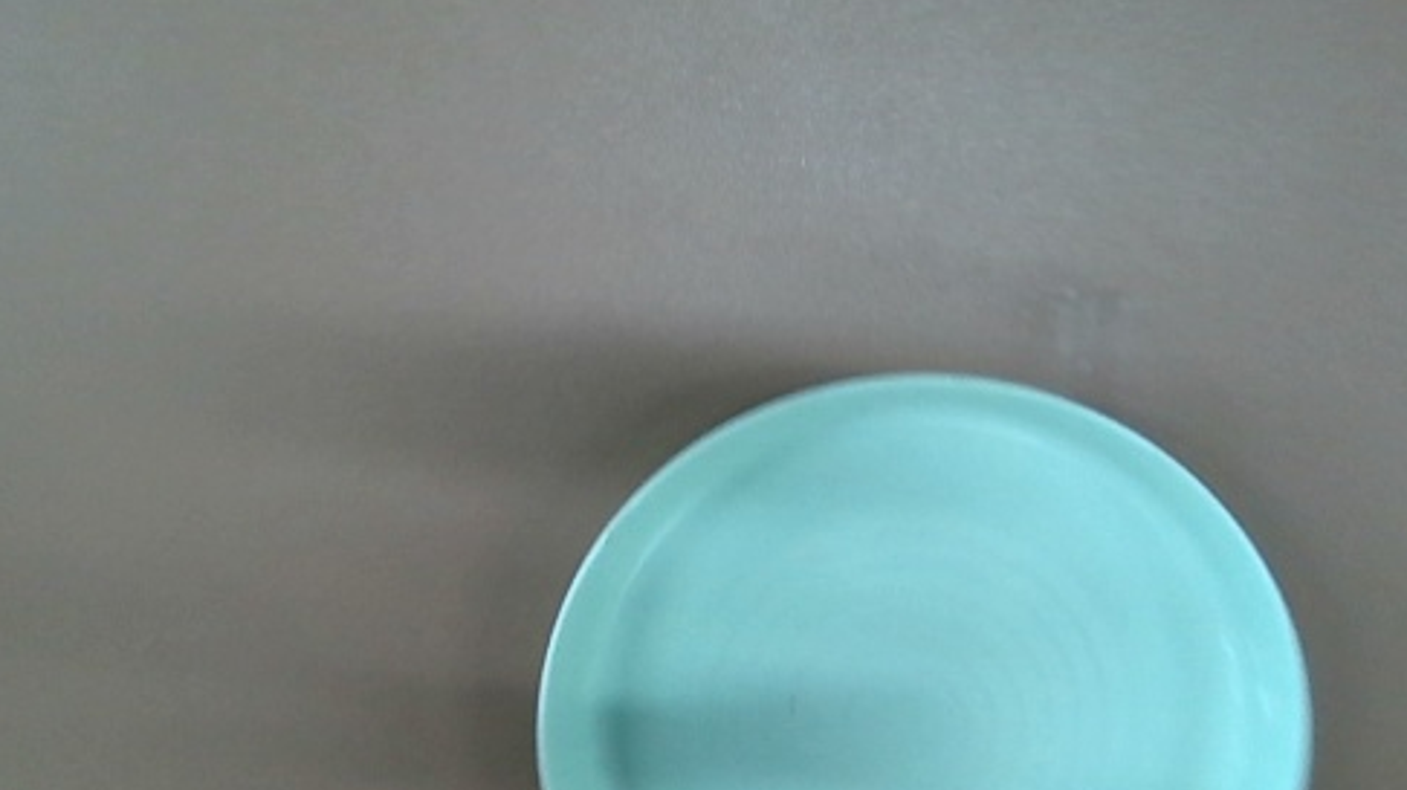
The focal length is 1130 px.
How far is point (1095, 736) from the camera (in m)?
0.280
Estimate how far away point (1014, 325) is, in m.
0.262
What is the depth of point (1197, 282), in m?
0.255
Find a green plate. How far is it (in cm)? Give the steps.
Location: (919, 664)
Edges: (539, 729), (1307, 729)
Size in pixels = 1307 - 539 = 768 px
True size: about 18.6 cm
Depth = focal length * true size / size in pixels = 1130 * 18.6 / 768 = 27.4 cm
